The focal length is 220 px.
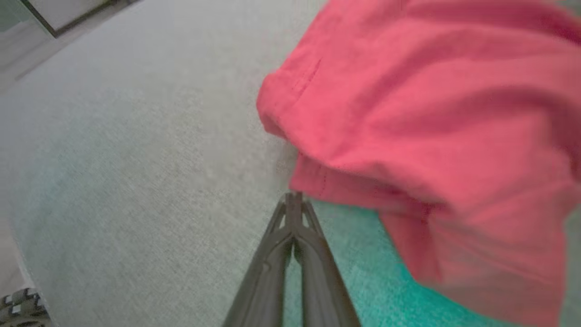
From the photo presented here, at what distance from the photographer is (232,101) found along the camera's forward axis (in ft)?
0.656

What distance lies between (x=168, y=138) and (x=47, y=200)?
0.433 feet

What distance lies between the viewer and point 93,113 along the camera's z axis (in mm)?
243

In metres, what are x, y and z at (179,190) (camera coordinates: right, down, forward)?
(-0.082, 0.006, 0.163)

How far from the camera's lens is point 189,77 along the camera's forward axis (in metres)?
0.236

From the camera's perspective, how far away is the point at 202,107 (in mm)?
204

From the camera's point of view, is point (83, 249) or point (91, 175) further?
point (91, 175)

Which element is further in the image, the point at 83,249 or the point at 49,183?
the point at 49,183

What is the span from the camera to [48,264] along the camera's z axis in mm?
166

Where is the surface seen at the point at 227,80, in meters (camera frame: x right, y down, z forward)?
(-0.062, -0.099, 0.218)

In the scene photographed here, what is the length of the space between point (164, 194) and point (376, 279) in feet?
0.497

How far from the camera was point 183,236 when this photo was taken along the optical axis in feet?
0.474

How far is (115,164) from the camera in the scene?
0.636ft

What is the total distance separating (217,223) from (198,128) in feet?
0.302

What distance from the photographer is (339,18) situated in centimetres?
13.2

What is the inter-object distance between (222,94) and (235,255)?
0.493 feet

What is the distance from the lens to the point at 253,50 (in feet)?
0.793

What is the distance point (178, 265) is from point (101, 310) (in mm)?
62

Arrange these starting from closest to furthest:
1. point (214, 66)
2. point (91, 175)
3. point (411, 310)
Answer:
1. point (411, 310)
2. point (91, 175)
3. point (214, 66)

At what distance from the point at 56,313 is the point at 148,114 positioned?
0.578ft

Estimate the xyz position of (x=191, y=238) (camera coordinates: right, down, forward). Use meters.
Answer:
(-0.064, 0.036, 0.143)

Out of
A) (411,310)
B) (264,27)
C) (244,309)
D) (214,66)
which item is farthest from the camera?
(264,27)

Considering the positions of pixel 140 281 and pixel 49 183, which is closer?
pixel 140 281
